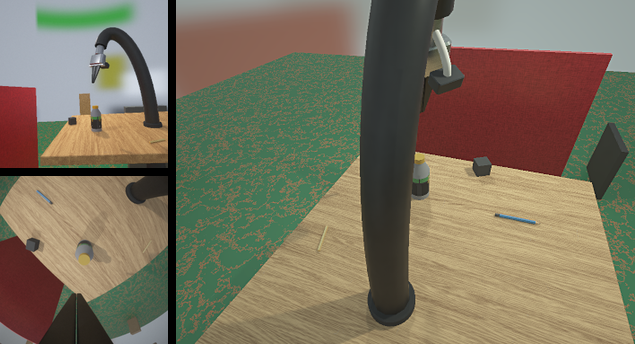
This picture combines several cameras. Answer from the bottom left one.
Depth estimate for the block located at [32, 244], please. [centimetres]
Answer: 29.9 cm
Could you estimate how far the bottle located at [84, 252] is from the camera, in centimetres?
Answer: 23.7 cm
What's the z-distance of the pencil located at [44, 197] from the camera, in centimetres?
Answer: 25.5 cm
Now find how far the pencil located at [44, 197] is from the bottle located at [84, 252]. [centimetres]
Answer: 25.8 cm
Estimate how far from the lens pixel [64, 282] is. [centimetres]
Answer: 41.6 cm
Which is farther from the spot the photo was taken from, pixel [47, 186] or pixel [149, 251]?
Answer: pixel [149, 251]
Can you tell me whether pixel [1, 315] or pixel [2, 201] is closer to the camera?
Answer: pixel [1, 315]
